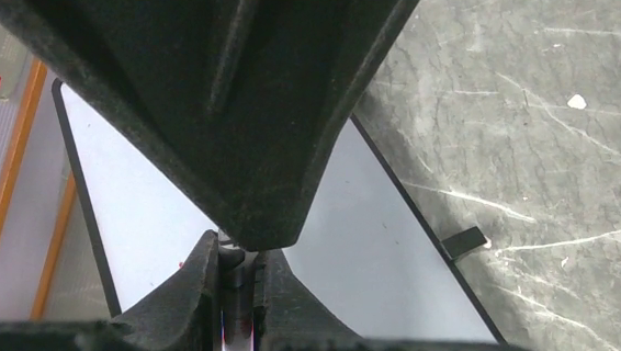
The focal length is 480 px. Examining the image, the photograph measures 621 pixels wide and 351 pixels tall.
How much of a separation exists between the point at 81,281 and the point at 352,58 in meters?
0.59

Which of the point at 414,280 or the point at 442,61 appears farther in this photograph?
the point at 442,61

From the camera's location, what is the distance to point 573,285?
0.30 meters

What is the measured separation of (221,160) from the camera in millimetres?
79

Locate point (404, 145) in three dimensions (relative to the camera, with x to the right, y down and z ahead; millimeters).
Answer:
(72, -23, 379)

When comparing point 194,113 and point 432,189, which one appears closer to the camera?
point 194,113

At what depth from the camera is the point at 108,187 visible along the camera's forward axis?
0.27 m

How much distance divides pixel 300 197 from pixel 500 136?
0.934 feet

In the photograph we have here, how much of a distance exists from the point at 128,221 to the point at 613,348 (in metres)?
0.29

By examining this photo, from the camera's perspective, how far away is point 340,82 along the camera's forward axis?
0.262 feet

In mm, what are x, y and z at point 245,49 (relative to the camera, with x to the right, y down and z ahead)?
(-10, -18, 69)

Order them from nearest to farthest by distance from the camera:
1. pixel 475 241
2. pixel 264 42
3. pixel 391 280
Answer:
pixel 264 42
pixel 391 280
pixel 475 241

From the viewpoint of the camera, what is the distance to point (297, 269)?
0.28 m

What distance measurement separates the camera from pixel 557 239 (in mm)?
310

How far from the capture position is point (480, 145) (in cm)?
34.8

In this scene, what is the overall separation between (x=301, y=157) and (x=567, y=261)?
0.28 m

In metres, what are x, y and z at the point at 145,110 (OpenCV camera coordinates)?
(-0.024, -0.009, 0.066)

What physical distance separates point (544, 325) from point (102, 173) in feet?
0.94

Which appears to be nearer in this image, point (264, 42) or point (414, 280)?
point (264, 42)

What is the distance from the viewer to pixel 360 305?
0.28 m

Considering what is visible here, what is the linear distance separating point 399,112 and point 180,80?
335 mm

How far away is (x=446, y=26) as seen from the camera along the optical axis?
15.05 inches

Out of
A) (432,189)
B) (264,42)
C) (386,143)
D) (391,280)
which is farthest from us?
(386,143)
